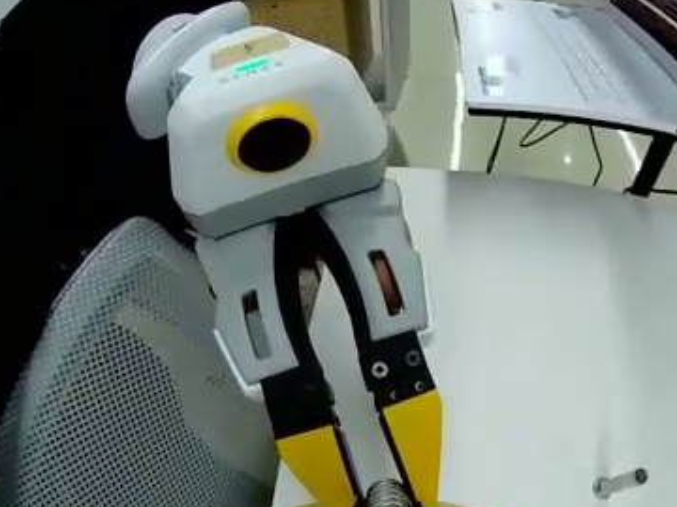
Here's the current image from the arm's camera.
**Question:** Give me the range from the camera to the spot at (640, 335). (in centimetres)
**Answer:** 27.6 centimetres or so.

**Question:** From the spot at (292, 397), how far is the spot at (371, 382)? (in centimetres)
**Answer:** About 2.8 centimetres, straight-line.

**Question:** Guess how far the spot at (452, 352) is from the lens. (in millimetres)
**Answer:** 298 millimetres, roughly.

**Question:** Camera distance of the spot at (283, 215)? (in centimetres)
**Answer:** Approximately 14.8 centimetres.

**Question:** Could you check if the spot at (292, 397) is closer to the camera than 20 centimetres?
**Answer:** Yes.

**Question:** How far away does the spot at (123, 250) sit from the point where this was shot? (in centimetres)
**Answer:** Around 20.8 centimetres.

